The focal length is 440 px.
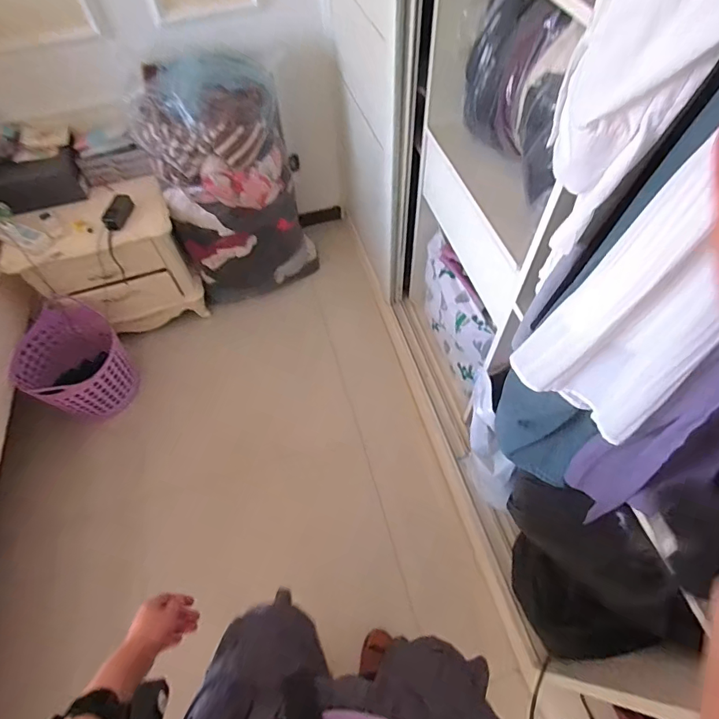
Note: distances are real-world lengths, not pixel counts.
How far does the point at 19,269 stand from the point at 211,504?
3.754 feet

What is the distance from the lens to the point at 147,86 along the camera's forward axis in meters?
1.464

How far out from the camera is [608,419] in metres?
0.645

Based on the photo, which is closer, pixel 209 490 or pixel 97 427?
pixel 97 427

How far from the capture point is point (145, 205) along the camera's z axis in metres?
1.568

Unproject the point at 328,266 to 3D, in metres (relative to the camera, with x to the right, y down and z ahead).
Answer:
(-0.162, -0.487, 2.311)

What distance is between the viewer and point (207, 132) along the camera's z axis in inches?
56.05

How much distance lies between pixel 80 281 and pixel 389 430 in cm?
143.3

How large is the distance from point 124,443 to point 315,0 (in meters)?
1.790

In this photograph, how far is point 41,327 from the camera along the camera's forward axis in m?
1.586

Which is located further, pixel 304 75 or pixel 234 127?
pixel 304 75

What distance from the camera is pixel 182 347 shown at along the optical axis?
1.888 meters

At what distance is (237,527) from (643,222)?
189.1 cm

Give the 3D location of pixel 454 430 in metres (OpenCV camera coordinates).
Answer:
(0.327, 0.244, 1.514)

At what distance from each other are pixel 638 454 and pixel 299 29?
67.80 inches

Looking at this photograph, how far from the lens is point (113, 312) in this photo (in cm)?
163.2

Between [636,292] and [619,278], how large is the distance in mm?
26

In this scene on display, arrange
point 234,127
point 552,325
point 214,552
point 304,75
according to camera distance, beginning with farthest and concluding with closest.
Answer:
1. point 214,552
2. point 304,75
3. point 234,127
4. point 552,325

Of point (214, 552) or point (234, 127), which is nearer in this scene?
point (234, 127)

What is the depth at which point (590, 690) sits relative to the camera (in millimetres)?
1061

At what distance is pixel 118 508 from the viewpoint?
70.43 inches

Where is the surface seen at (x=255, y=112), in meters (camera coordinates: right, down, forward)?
(-0.337, -0.797, 1.421)

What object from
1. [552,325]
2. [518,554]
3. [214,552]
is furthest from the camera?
[214,552]
